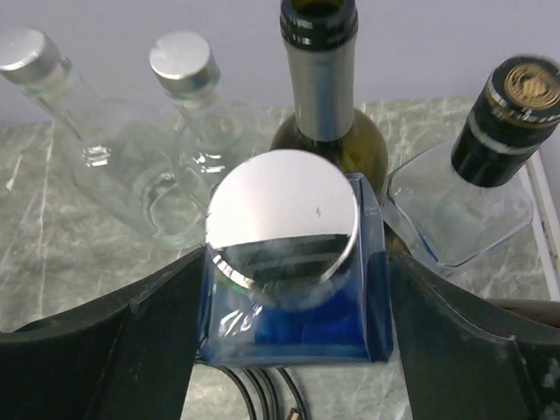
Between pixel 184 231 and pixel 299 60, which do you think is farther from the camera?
pixel 184 231

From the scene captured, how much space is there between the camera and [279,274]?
3.36 inches

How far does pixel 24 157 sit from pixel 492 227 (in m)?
0.542

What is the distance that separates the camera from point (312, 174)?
0.294 feet

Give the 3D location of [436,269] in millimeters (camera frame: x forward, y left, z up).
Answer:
(205, -87, -34)

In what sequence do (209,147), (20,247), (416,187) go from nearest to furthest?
(416,187) → (209,147) → (20,247)

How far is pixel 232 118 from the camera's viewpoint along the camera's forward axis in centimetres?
25.5

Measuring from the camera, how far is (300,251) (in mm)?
85

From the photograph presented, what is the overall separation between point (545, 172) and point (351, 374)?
0.338 meters

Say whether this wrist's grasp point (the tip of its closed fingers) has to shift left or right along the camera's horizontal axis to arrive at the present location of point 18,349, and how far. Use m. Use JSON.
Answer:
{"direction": "left", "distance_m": 0.044}

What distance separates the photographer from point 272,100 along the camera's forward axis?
472 millimetres

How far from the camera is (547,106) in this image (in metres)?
0.117

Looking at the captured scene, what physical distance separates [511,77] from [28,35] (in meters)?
0.247

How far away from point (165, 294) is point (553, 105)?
13.4 centimetres

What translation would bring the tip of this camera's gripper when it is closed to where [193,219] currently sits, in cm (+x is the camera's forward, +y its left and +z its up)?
(28.2, 10.2, 0.8)

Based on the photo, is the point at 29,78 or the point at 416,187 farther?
the point at 29,78

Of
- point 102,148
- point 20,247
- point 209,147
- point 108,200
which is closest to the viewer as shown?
point 209,147

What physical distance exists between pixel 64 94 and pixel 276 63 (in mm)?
238

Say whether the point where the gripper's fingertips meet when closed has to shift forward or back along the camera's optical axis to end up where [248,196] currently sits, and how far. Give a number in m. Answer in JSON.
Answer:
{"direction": "back", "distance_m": 0.059}

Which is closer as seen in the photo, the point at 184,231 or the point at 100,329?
the point at 100,329

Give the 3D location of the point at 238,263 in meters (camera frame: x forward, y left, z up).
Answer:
(0.086, 0.009, -0.012)

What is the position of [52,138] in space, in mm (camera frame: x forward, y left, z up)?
(511, 291, 92)

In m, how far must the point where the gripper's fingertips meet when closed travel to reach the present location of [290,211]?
0.064

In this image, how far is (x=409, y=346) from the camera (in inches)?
4.35

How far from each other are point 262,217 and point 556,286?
39.5 cm

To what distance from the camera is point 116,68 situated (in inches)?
17.23

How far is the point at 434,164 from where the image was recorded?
0.195 meters
